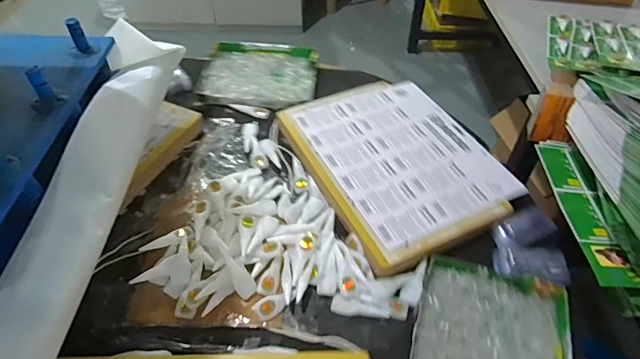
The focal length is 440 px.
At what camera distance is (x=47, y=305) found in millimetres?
507

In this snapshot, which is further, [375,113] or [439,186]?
[375,113]

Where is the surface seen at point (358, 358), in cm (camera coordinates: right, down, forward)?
(5.1, 23.7, 58.2)

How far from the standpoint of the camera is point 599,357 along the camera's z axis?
132.2 cm

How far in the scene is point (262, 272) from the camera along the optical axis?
691 millimetres

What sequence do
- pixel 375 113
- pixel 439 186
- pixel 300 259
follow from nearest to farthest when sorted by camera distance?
1. pixel 300 259
2. pixel 439 186
3. pixel 375 113

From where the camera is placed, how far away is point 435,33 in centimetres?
253.3

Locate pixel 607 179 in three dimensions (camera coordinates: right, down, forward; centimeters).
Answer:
(45.0, 0.0, 67.4)

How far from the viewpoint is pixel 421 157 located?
32.95 inches

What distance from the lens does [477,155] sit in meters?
0.849

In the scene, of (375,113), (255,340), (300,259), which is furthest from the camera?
(375,113)

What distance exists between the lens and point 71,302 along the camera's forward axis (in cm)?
52.5

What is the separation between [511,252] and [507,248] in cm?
1.0

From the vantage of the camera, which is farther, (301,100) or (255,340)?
(301,100)

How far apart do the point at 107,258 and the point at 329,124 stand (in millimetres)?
470

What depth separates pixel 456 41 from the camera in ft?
7.992

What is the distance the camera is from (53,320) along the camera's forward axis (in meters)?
0.502

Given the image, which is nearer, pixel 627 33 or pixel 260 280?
pixel 260 280

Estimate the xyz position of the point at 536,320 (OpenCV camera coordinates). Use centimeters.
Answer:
(32.2, 21.0, 64.5)

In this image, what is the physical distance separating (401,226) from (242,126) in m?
0.404

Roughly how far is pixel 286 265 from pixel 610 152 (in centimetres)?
54.6

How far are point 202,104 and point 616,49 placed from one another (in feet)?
2.877

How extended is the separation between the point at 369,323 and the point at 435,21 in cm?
233.5
